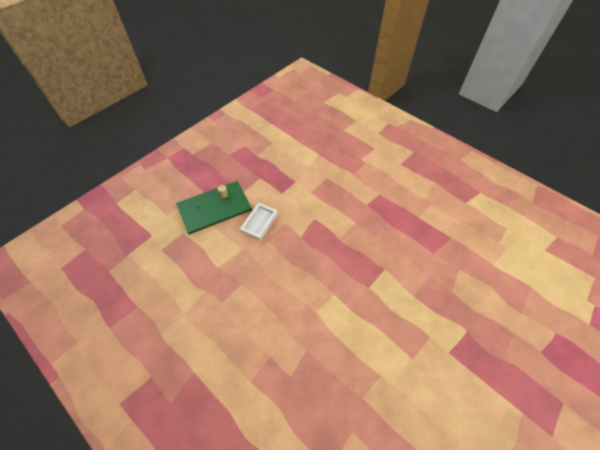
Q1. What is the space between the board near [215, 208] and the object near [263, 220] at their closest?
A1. approx. 0.8 centimeters

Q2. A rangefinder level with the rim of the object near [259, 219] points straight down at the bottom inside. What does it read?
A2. approx. 1.0 centimeters

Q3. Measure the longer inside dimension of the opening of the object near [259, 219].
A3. approx. 6.5 centimeters

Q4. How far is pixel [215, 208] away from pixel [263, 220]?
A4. approx. 11.1 centimeters

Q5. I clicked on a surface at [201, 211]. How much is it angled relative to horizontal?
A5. approx. 0 degrees

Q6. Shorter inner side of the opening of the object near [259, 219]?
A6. approx. 3.6 centimeters

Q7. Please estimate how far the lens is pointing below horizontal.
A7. approx. 57 degrees

